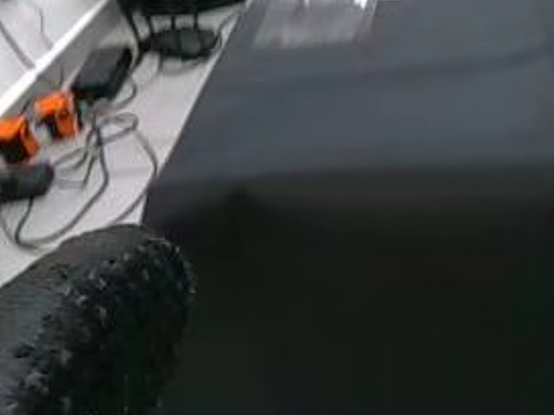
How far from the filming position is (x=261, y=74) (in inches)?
13.13

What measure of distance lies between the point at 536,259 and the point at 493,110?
5.5cm

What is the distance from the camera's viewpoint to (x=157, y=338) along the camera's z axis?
94mm

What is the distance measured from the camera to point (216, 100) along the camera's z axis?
12.81 inches

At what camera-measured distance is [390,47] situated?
0.325m

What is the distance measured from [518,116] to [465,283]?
0.190 ft

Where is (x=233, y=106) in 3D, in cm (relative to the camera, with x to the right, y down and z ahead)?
(-1.6, -3.8, 31.7)

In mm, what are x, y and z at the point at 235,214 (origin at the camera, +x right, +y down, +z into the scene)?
(-13, 2, 271)

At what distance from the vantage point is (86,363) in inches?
2.98

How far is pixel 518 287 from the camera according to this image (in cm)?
25.1

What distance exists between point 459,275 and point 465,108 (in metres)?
0.059

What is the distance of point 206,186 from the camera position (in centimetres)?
27.6

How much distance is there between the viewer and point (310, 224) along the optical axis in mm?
264

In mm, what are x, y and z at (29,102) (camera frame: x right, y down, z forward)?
(-493, -214, 1743)

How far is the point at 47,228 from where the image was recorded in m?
1.460
